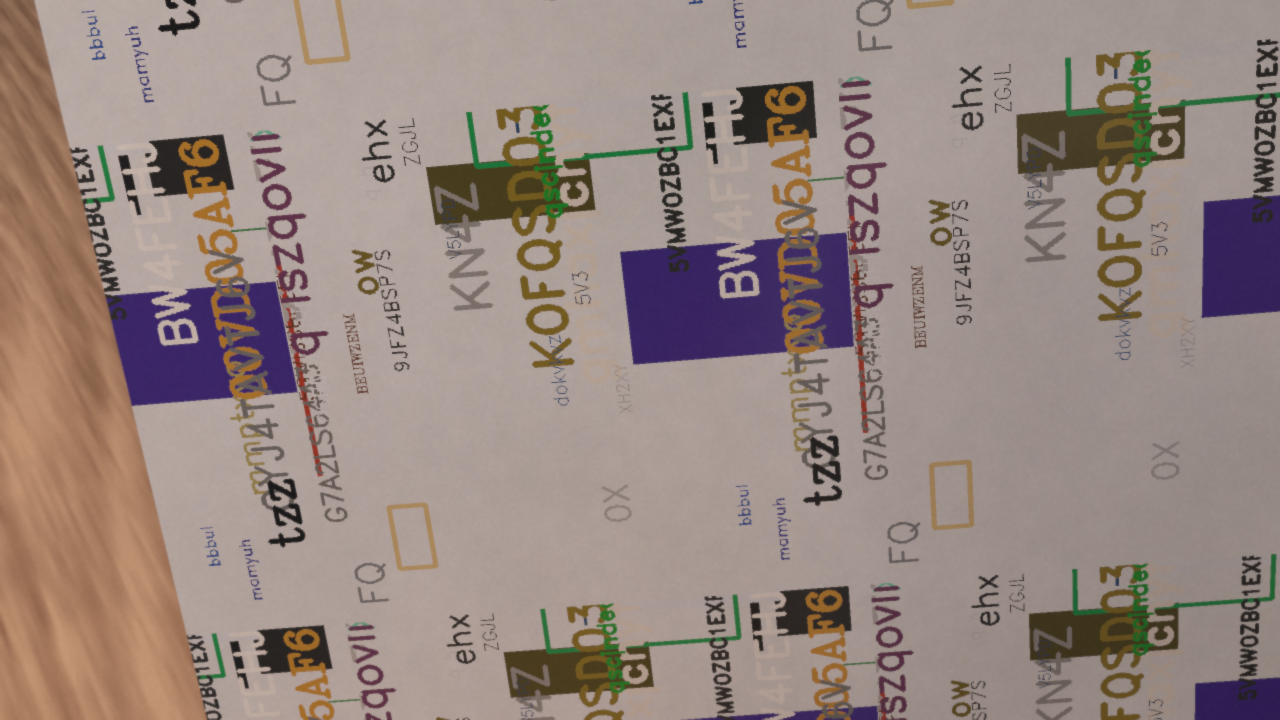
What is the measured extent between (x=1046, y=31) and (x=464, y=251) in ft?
0.316

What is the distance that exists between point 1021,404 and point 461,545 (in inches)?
3.83

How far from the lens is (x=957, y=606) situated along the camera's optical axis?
1.193ft

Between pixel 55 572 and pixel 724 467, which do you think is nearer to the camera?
pixel 724 467

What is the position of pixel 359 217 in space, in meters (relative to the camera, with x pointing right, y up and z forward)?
(-0.044, 0.023, 0.333)

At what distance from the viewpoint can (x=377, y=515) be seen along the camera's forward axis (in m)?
0.358

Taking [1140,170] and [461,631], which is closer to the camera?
[1140,170]

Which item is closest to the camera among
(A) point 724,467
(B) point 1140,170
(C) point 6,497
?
(B) point 1140,170

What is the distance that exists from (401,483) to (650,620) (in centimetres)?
5.0

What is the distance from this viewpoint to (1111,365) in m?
0.342

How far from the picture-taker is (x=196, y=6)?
1.044 ft

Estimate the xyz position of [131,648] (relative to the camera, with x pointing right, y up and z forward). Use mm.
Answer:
(-146, -83, 607)

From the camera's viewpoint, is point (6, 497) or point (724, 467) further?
point (6, 497)

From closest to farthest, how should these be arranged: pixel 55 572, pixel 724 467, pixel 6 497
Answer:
pixel 724 467
pixel 55 572
pixel 6 497

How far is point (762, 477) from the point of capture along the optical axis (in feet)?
1.158

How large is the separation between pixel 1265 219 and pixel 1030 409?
4.8 cm

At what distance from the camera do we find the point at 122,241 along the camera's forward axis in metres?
0.336

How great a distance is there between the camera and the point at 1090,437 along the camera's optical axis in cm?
34.8

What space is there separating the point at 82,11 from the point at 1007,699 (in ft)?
0.637

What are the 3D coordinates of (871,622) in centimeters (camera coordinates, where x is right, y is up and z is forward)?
(4.0, -4.5, 36.5)

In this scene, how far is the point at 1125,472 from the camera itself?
1.151ft

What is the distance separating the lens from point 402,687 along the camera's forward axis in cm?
37.4

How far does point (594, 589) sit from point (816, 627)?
3.9 cm
